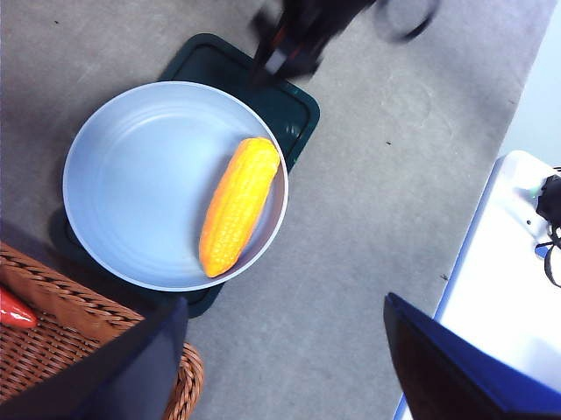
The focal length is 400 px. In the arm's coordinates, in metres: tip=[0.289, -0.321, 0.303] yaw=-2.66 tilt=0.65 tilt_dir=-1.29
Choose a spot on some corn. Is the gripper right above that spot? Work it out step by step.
Corn: pixel (242, 192)
Where the gripper would land: (247, 318)
Gap right in the image ≈ -0.009 m
Gap up in the image ≈ 0.113 m
Image right, in the arm's axes = (cos(yaw), sin(yaw)) = (cos(-2.66), sin(-2.66)) = (-0.886, -0.463)
Image up, in the arm's axes = (-sin(yaw), cos(yaw)) = (0.463, -0.886)
Move = gap right · image right + gap up · image up = -0.009 · (-0.886, -0.463) + 0.113 · (0.463, -0.886) = (0.060, -0.096) m
Goal = tip + move = (0.289, -0.321) + (0.060, -0.096) = (0.349, -0.417) m
Length of the move = √(0.060² + (-0.096)²) = 0.113 m
Lined up (within 0.02 m)? 0.113 ≥ 0.02, so no
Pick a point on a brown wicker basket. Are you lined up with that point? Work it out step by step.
Brown wicker basket: pixel (81, 319)
Where the gripper would land: (247, 318)
Gap right in the image ≈ -0.136 m
Gap up in the image ≈ 0.000 m
Image right, in the arm's axes = (cos(yaw), sin(yaw)) = (cos(-2.66), sin(-2.66)) = (-0.886, -0.463)
Image up, in the arm's axes = (-sin(yaw), cos(yaw)) = (0.463, -0.886)
Move = gap right · image right + gap up · image up = -0.136 · (-0.886, -0.463) + 0.000 · (0.463, -0.886) = (0.120, 0.063) m
Goal = tip + move = (0.289, -0.321) + (0.120, 0.063) = (0.409, -0.258) m
Length of the move = √(0.120² + 0.063²) = 0.136 m
Lined up (within 0.02 m)? 0.136 ≥ 0.02, so no
